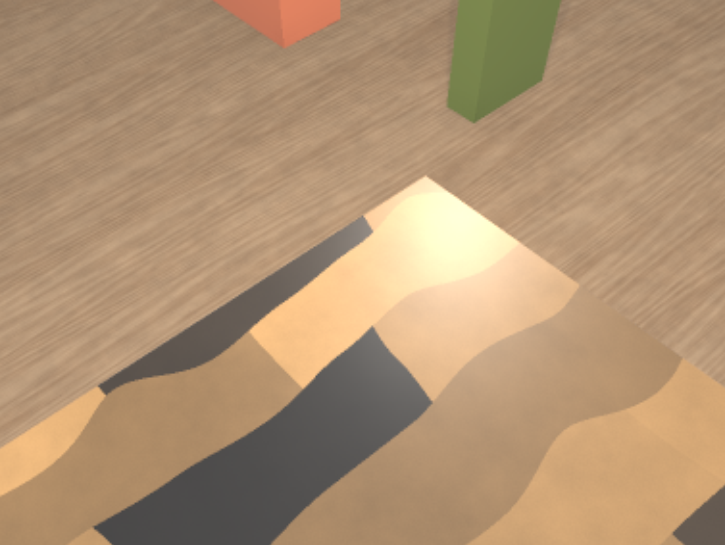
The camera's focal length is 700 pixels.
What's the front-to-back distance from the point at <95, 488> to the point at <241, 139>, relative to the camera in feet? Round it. 5
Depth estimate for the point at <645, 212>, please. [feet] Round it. 5
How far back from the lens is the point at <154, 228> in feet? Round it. 5
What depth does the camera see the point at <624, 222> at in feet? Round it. 5
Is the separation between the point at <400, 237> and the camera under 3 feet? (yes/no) Yes
